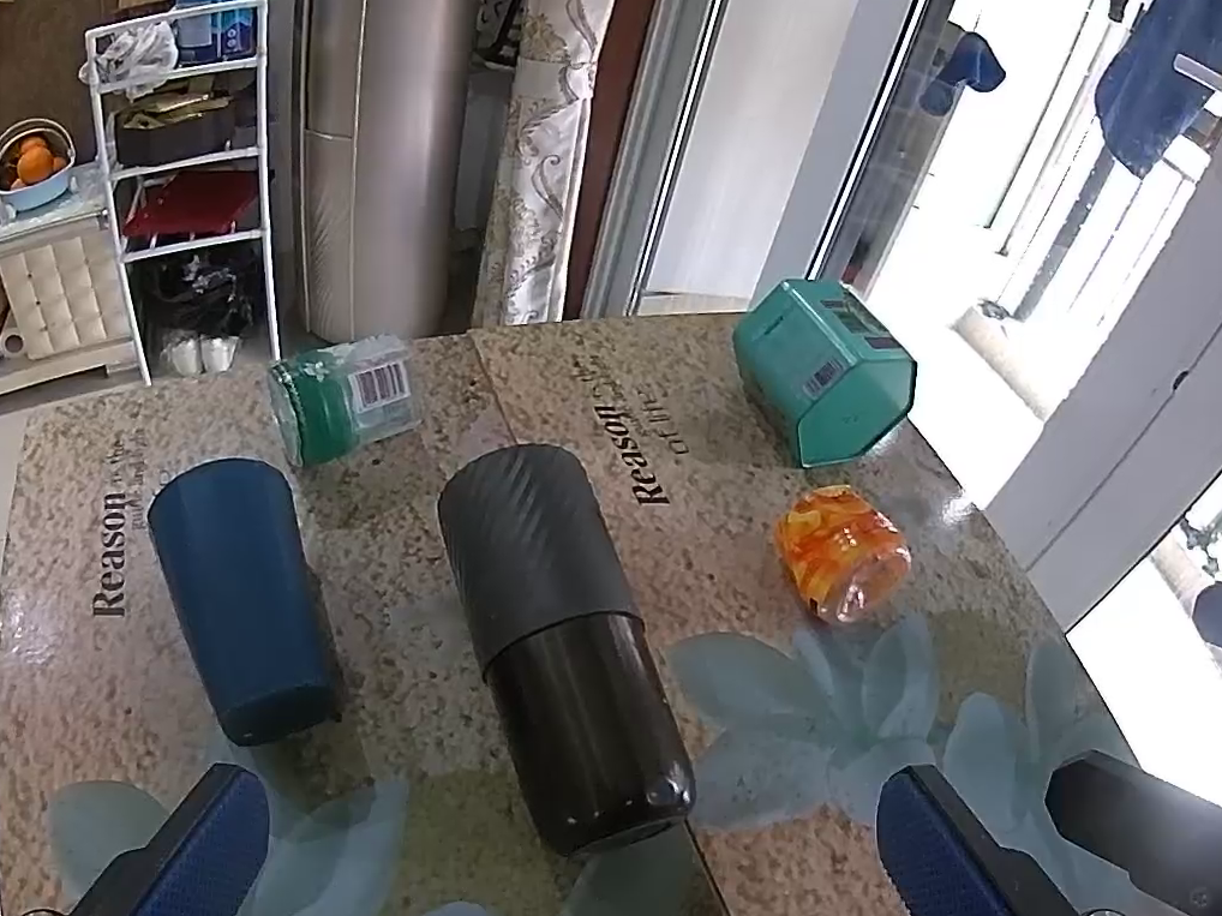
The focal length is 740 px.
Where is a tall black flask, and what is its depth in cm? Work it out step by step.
Position in the image: (561, 653)
Edge pixels: (481, 673), (641, 619)
Span in pixels = √((641 - 481)² + (673 - 619)²) = 169 px
Actual span ≈ 7.1 cm
Distance = focal length × actual span / span in pixels = 740 × 7.1 / 169 = 31.1 cm
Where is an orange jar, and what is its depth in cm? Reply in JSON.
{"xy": [843, 557], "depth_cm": 37.1}
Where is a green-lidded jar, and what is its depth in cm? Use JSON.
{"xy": [345, 395], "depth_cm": 37.6}
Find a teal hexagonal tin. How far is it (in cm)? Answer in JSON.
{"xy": [825, 383], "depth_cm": 42.8}
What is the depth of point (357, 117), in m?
1.14
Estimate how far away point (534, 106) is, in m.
1.17
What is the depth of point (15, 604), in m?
0.32
